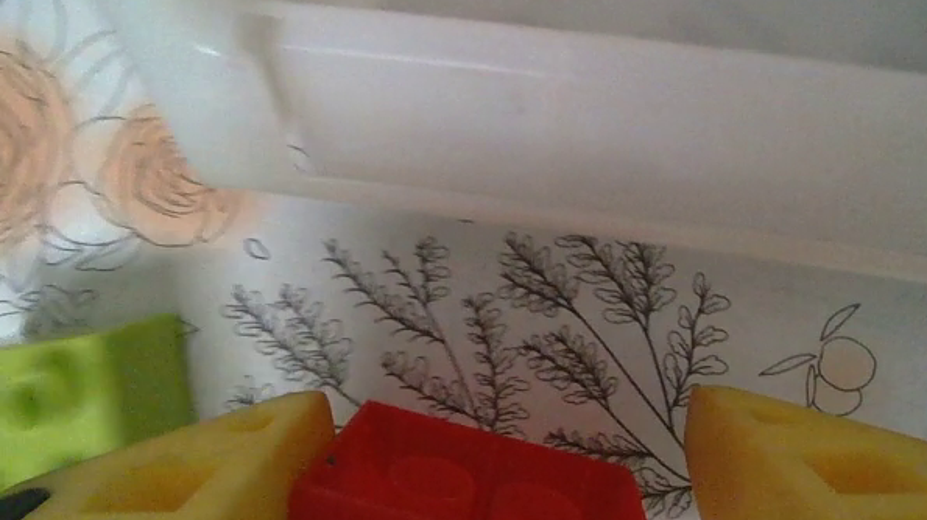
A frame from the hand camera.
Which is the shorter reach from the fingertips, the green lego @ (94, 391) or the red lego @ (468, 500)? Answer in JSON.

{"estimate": "red lego"}

